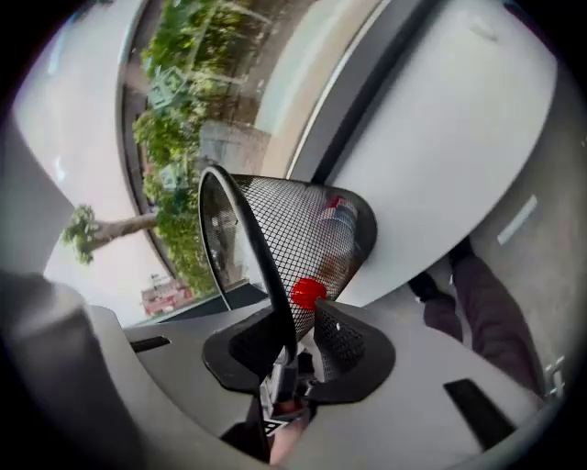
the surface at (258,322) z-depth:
0.068 m
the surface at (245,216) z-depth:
0.086 m
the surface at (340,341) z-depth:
0.065 m
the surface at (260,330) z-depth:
0.070 m
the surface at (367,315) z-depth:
0.068 m
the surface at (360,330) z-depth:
0.056 m
